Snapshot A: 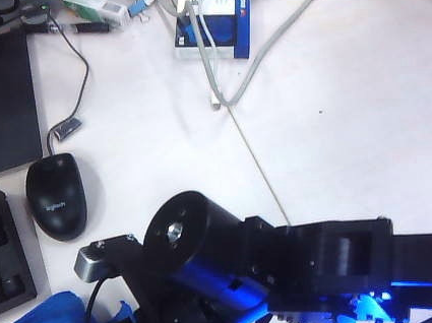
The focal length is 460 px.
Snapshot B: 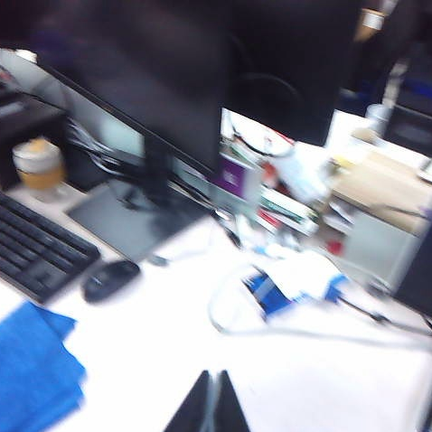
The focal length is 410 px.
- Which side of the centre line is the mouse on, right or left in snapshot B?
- Left.
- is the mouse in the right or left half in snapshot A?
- Left.
